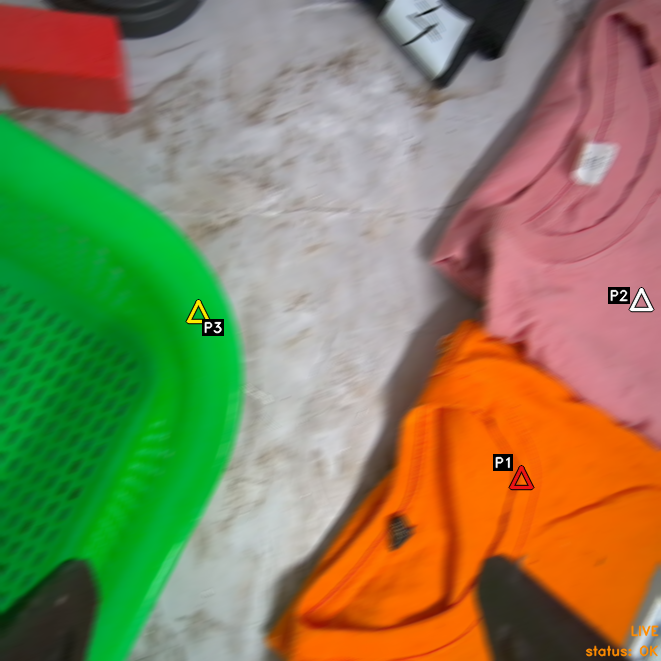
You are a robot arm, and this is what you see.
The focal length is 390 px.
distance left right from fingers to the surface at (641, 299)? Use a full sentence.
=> To line the gripper up with the surface at (641, 299), it needs to move 238 millimeters right.
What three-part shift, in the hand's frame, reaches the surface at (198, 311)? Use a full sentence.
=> Measured from the fingertips in the gripper frame, the surface at (198, 311) lies 32 millimeters left, 41 millimeters up and 62 millimeters forward.
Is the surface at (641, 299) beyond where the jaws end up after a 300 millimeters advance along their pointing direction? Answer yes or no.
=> no
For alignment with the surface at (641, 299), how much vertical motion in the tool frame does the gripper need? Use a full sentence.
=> In the gripper frame, the surface at (641, 299)'s up/down displacement from the approach line is 2 millimeters up.
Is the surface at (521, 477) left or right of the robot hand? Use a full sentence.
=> The surface at (521, 477) lies to the gripper's right.
